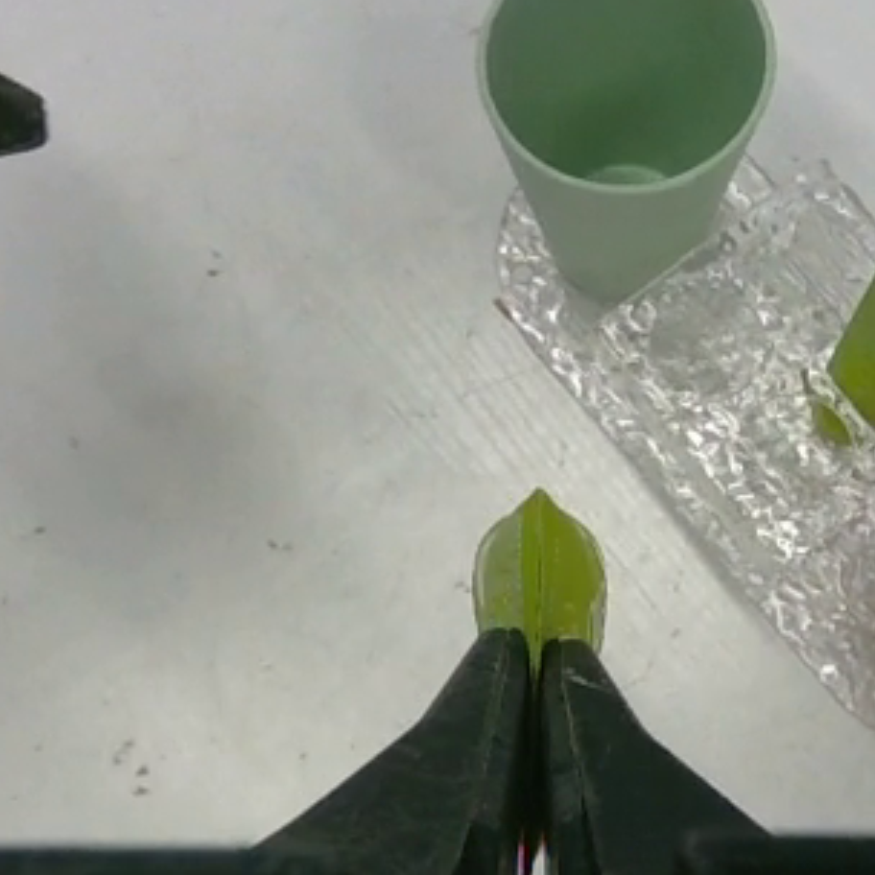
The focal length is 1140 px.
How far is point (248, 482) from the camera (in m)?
0.457
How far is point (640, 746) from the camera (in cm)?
10.2
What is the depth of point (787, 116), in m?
0.464
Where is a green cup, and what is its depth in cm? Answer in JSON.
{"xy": [626, 79], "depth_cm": 40.5}
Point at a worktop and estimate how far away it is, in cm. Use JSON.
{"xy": [156, 410], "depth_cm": 46.5}
